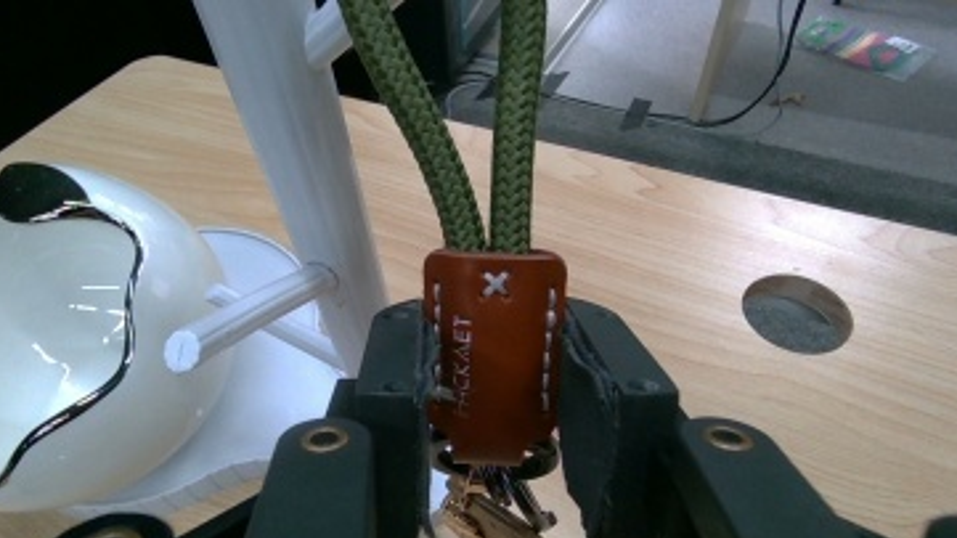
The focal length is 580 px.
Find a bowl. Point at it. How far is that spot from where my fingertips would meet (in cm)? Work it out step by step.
Where the fingertips would meet: pixel (489, 351), depth ≈ 11.2 cm
Bowl: pixel (14, 390), depth ≈ 26.0 cm
Ahead = object depth - fingertip depth = 26.0 - 11.2 = 14.8 cm
Right of the fingertips ≈ -20.4 cm
Down from the fingertips ≈ 2.7 cm
Total distance = √(ahead² + right² + down²) = √(14.8² + (-20.4)² + 2.7²) = 25.3 cm
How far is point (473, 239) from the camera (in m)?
0.09
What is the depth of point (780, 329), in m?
0.29
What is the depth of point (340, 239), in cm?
13.6
